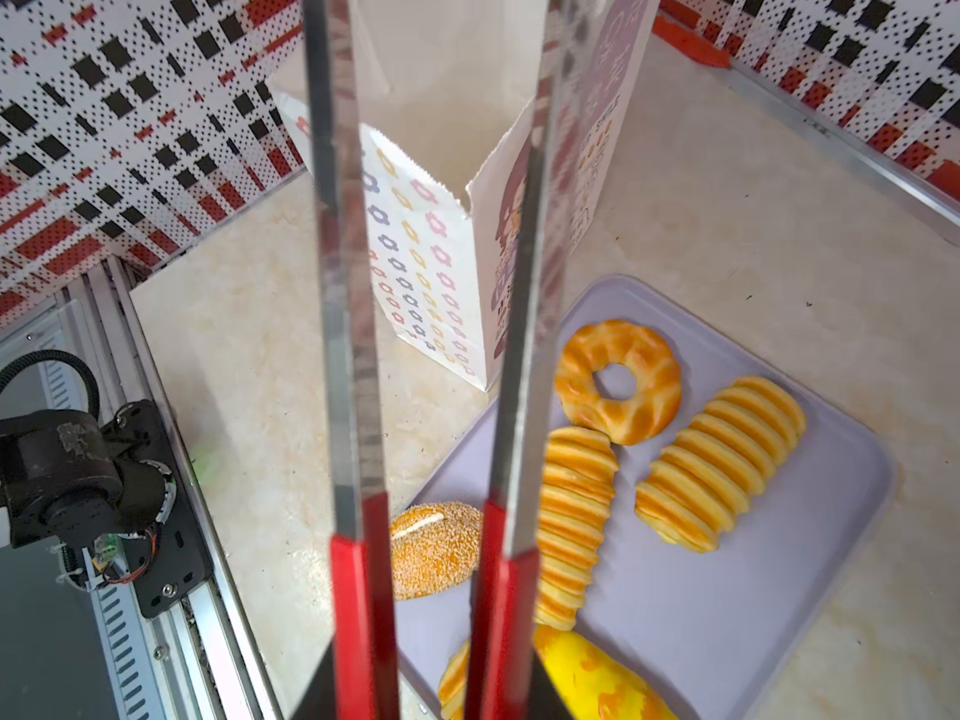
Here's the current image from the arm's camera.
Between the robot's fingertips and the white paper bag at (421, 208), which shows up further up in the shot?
In the shot, the white paper bag at (421, 208) appears further up.
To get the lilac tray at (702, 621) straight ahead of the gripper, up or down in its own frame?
Go down.
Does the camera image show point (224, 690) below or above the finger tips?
In the camera image, point (224, 690) is below the finger tips.
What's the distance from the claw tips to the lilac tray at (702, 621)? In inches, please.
Looks like 13.1 inches.
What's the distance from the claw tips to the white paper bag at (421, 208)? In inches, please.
Looks like 6.1 inches.
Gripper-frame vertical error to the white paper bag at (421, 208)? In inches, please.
It's 2.4 inches up.
